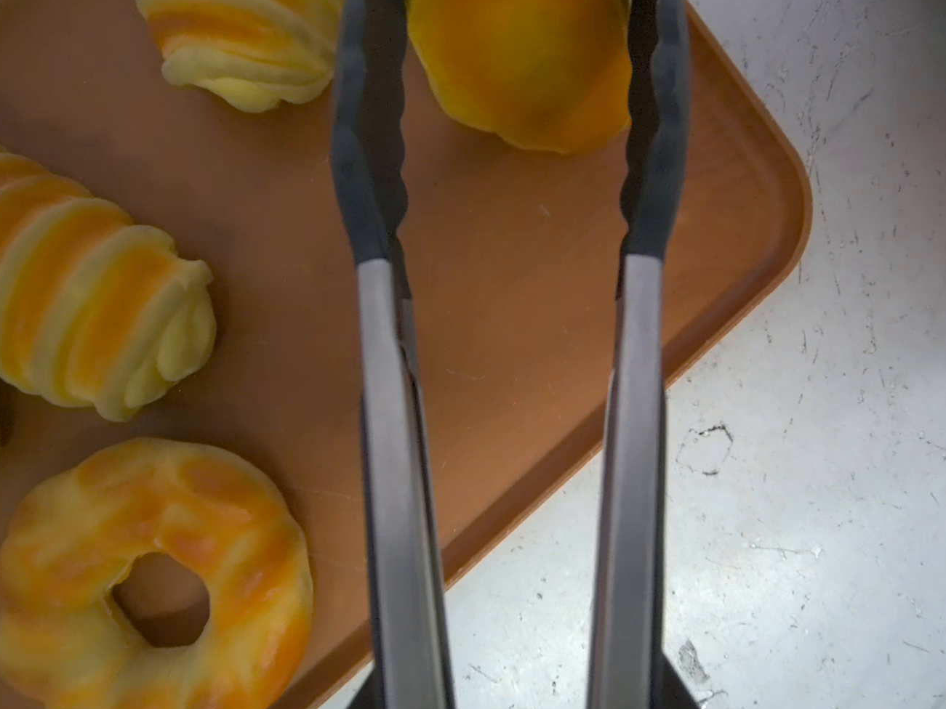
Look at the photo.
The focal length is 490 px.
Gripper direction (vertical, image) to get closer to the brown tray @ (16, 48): up.
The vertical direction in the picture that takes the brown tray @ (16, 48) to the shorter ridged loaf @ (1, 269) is down.
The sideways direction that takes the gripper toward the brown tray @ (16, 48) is left.
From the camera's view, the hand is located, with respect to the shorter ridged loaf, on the right.
